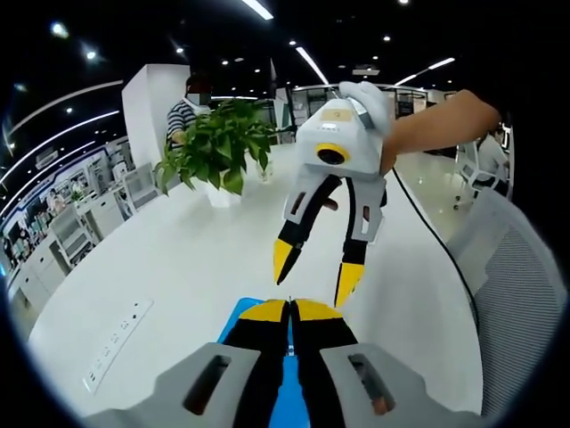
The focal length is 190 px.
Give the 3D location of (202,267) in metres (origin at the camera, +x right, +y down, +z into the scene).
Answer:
(-0.185, 0.114, 0.361)

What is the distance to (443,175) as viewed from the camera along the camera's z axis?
2714mm

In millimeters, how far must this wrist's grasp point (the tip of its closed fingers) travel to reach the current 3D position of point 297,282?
200

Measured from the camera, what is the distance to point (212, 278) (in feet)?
1.093

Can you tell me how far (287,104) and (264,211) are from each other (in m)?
1.535

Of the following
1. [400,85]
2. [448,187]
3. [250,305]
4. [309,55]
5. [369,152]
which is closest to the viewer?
[369,152]

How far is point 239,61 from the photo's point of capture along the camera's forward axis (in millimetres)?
3178

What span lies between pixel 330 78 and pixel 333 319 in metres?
6.394

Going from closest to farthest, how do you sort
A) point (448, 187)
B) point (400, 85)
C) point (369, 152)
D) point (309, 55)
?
point (369, 152), point (448, 187), point (309, 55), point (400, 85)

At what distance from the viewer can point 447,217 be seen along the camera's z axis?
1645 mm

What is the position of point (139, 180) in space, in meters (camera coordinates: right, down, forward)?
(-1.908, -0.433, 1.812)

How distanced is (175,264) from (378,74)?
21.129 ft

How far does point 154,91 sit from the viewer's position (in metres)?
1.914

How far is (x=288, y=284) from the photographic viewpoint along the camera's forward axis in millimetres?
304

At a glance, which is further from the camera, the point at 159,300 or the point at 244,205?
the point at 244,205

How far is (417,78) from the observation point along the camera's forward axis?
3.629 meters

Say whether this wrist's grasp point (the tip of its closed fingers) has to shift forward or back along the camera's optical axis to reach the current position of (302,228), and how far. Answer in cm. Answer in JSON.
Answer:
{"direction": "forward", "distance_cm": 7.7}

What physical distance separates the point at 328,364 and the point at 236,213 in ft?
1.797

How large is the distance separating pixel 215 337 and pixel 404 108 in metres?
6.733

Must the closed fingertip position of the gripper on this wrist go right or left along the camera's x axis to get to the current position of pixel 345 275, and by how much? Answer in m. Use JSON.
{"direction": "right", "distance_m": 0.049}

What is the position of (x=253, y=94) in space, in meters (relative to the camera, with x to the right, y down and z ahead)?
(-1.057, -3.584, 4.707)

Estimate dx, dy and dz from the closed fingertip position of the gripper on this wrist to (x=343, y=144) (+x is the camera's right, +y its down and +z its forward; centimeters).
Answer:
(3.6, -10.9, 1.1)

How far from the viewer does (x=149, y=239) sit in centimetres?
48.9

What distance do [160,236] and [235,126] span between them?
413mm

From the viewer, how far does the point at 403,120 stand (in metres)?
0.192

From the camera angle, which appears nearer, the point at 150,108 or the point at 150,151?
the point at 150,108

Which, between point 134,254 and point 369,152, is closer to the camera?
point 369,152
